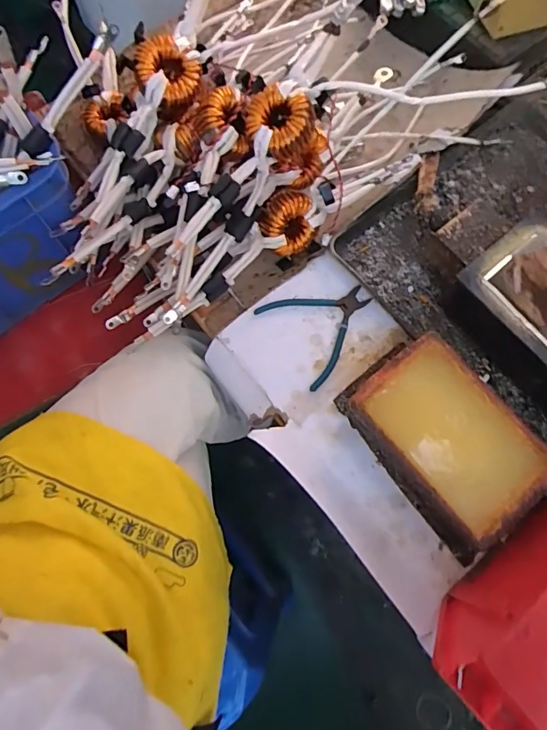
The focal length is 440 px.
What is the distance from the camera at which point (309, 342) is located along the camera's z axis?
566 millimetres

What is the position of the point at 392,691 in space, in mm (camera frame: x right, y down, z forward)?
(328, 900, 1211)

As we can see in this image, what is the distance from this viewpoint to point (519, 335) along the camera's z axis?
48.2 cm

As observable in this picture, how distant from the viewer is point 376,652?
50.34 inches

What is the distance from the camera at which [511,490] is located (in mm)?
454

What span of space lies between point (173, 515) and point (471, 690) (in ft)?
1.133

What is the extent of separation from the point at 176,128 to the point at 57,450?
41.8cm

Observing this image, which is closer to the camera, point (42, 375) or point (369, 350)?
point (369, 350)

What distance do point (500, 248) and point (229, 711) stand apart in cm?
65.9

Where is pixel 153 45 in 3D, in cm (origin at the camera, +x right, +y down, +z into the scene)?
(-14.5, -38.6, 53.2)

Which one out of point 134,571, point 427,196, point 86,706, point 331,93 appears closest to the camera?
point 86,706

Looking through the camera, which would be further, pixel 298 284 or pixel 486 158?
pixel 486 158

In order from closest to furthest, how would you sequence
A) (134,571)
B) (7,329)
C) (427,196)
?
(134,571) < (427,196) < (7,329)

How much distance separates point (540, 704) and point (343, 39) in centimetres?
89.6

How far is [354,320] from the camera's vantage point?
1.882 feet

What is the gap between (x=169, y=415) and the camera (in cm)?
57.1

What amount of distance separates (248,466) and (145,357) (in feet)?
2.541

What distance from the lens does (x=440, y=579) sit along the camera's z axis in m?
0.489

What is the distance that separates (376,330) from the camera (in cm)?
57.0

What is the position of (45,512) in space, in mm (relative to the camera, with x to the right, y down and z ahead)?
(-232, 150, 447)

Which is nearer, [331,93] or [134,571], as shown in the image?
[134,571]

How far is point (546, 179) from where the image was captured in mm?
640

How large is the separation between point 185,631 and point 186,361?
309 millimetres
